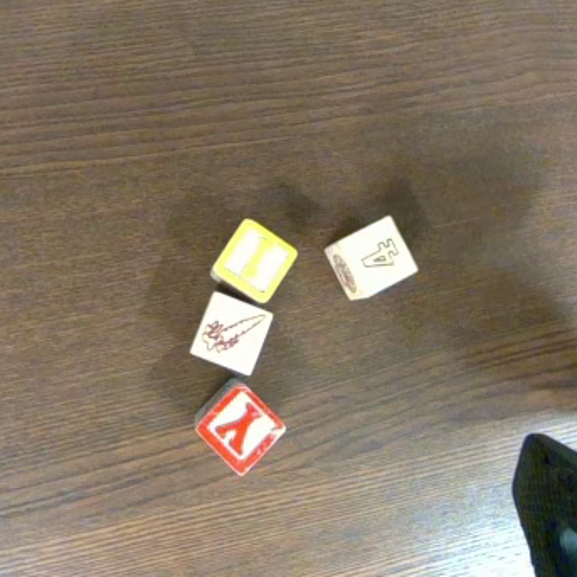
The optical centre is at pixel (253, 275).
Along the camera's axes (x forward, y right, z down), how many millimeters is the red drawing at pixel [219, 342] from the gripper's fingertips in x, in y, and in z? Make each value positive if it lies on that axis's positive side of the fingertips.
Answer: [152, -14, -4]
